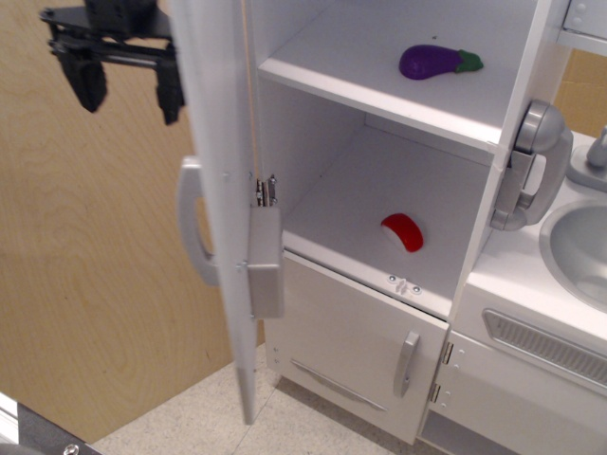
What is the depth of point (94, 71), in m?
0.398
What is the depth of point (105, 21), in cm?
35.0
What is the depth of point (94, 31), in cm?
35.7
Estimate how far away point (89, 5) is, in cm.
34.4
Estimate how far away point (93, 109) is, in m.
0.405
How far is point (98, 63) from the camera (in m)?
0.401
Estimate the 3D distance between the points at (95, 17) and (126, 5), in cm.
2.4
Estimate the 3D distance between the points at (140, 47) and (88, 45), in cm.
3.4
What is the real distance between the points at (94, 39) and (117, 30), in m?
0.037
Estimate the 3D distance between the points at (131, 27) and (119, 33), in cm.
0.8
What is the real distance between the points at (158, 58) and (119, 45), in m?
0.030
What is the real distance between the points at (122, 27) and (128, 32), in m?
0.004
